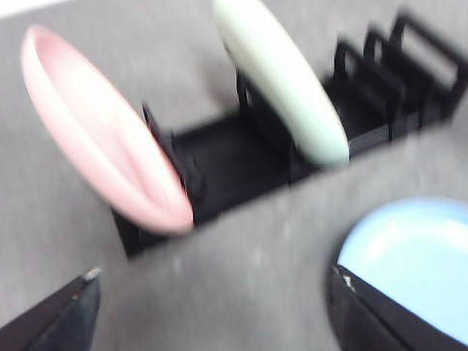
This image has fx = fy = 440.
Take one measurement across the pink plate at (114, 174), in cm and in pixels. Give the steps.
Actual size: about 18.5 cm
Opposite edges: (23, 41), (182, 231)
Size in the image = sqrt((182 - 23)^2 + (231 - 41)^2) = 248 px
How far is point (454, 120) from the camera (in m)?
0.523
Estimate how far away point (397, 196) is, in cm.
45.8
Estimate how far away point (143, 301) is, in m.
0.389
